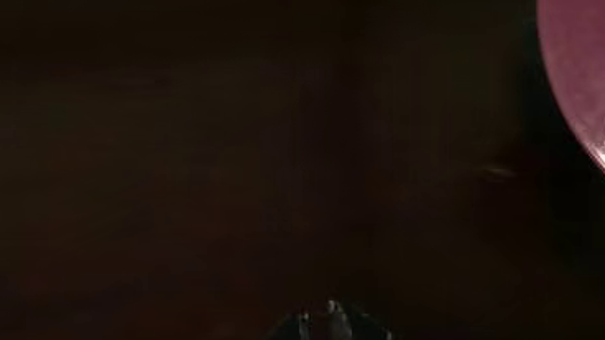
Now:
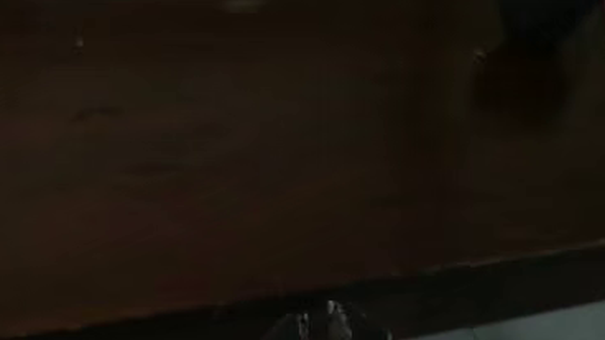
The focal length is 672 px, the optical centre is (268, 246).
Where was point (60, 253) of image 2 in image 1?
out of view
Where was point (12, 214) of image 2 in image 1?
out of view
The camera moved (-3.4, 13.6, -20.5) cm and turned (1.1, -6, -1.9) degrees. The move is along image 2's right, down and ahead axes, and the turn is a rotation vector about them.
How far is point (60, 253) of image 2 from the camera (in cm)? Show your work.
Same point in image 1: out of view, so can't triangulate
Depth by eye ≈ 33.0 cm
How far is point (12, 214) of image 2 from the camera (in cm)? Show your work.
Same point in image 1: out of view, so can't triangulate
Depth by eye ≈ 35.5 cm
